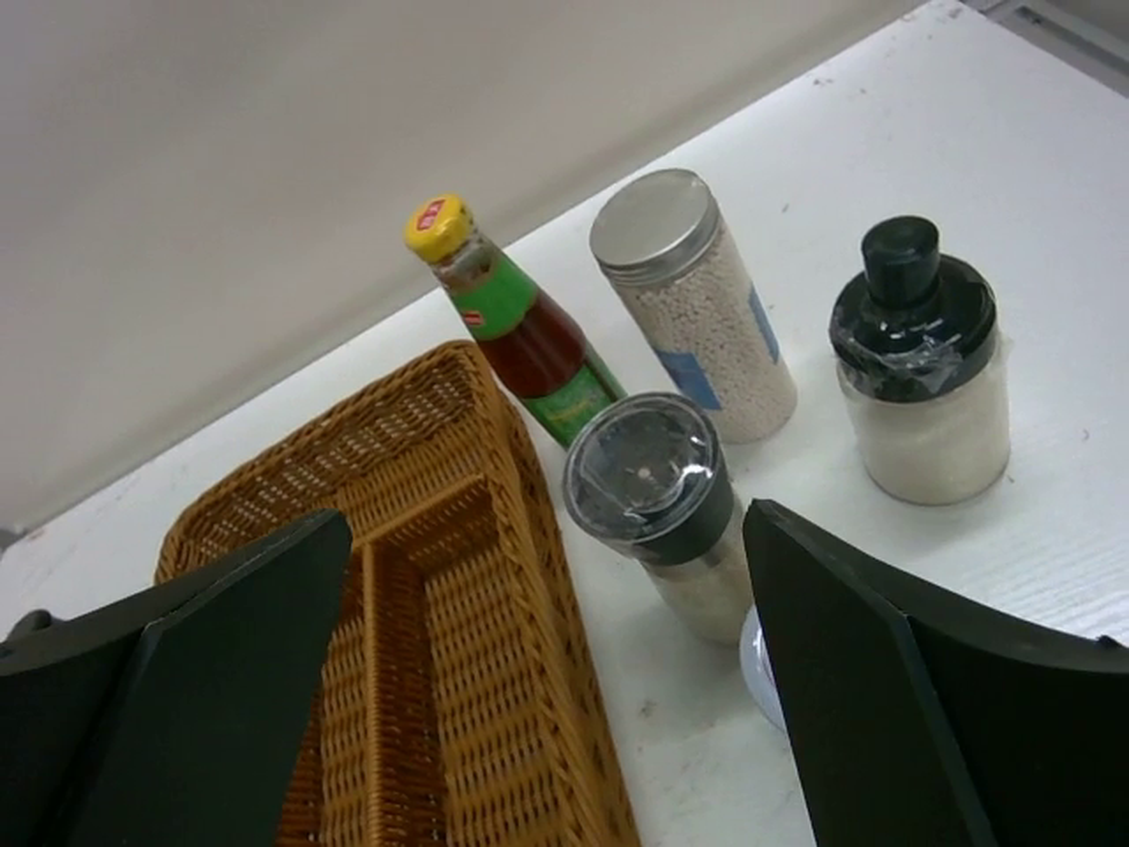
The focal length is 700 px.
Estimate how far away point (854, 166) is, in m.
0.469
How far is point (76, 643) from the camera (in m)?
0.077
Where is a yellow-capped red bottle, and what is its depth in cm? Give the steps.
Location: (521, 325)
Edge pixels: (477, 341), (538, 288)
Size in the image = √((538 - 477)² + (341 - 288)²) = 81 px
Real size ≈ 4.0 cm
Distance from the camera = focal length × real size / size in the image = 700 × 4.0 / 81 = 34.6 cm
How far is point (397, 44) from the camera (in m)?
0.512
